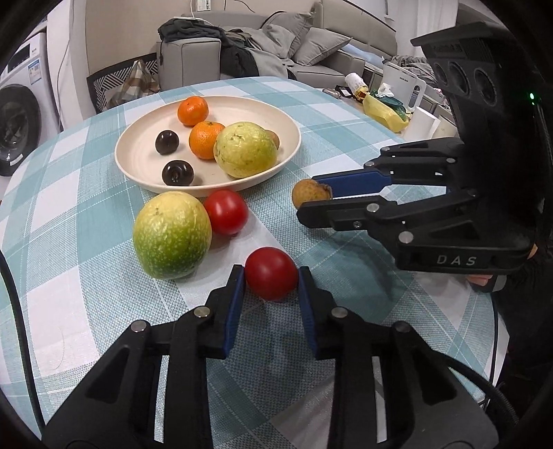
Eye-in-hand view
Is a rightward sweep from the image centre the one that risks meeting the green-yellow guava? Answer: No
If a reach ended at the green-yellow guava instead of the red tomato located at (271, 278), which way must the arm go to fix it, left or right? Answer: Right
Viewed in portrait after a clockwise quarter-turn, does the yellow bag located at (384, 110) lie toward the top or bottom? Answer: Bottom
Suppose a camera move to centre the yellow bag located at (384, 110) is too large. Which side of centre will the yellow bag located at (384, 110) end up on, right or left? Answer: Left
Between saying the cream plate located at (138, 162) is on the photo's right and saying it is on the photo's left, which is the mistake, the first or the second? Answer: The first
